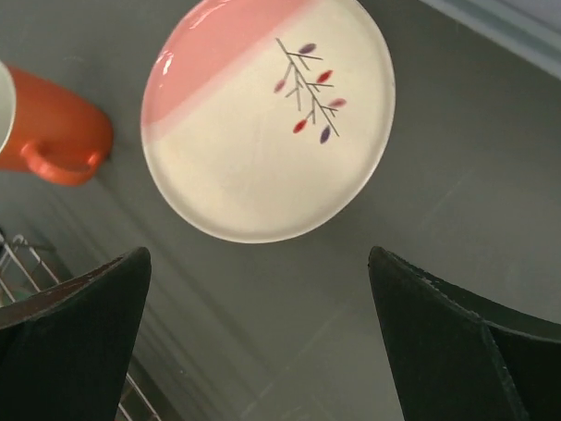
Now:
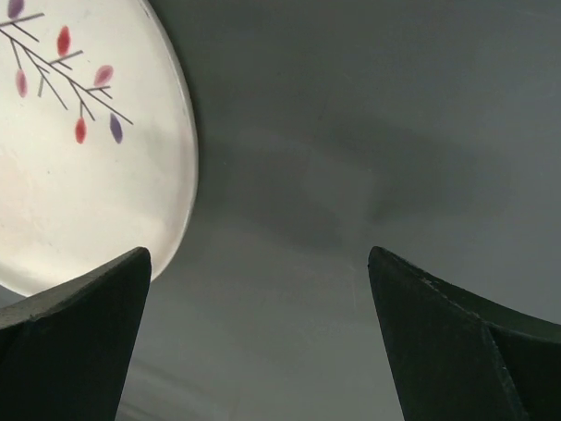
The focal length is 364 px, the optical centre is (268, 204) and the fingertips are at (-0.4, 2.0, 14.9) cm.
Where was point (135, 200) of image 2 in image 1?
[307, 182]
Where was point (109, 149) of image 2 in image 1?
[311, 144]
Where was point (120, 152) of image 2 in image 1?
[318, 148]
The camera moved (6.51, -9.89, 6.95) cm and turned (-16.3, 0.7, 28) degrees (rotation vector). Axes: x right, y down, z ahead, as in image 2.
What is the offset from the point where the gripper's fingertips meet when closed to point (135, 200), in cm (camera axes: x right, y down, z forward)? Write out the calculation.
In image 1: (307, 182)
Lens distortion: small
With the camera's turn undone = (307, 182) rotated by (16.3, -0.7, -28) degrees = (263, 61)
Parallax in y = 61 - 200 = -139 px
Pixels from centre = 61 - 204 = -143 px
Depth = (focal length * move down - pixels from centre * move ahead) / parallax = (364 * (-9.89) - (-143) * 6.95) / (-139) = (-3599.96 - (-993.85)) / (-139) = -2606.11 / (-139) = 18.7 cm
Right of the camera = (x - centre x) * depth / focal length = (135 - 268) * 18.7 / 364 = -6.8 cm
Down from the camera = (y - centre y) * depth / focal length = (200 - 204) * 18.7 / 364 = -0.2 cm
Offset = (right, down, depth) - fingertips = (-6.8, -0.2, 18.7) - (-0.4, 2.0, 14.9) = (-6.4, -2.2, 3.8) cm
Between the fingers? no
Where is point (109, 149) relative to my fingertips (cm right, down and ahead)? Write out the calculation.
In image 1: (311, 144)
Lens distortion: small
With the camera's turn undone = (311, 144) rotated by (16.3, -0.7, -28) degrees = (248, 20)
Parallax in x = 248 - 109 = 139 px
Pixels from centre = 248 - 268 = -20 px
Depth = (focal length * move right - pixels from centre * move ahead) / parallax = (364 * 6.51 - (-20) * 6.95) / 139 = (2369.64 - (-139)) / 139 = 2508.64 / 139 = 18.0 cm
Right of the camera = (x - centre x) * depth / focal length = (109 - 268) * 18.0 / 364 = -7.9 cm
Down from the camera = (y - centre y) * depth / focal length = (149 - 204) * 18.0 / 364 = -2.7 cm
Offset = (right, down, depth) - fingertips = (-7.9, -2.7, 18.0) - (-0.4, 2.0, 14.9) = (-7.5, -4.7, 3.1) cm
Between the fingers? no
